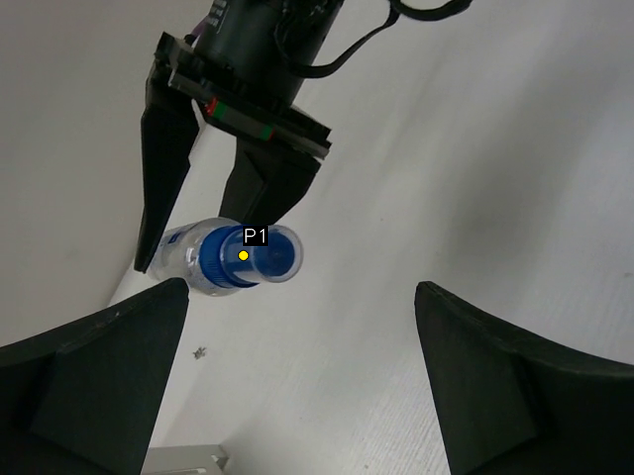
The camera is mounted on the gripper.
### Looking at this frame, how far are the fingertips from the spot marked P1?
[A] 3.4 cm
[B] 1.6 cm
[A]

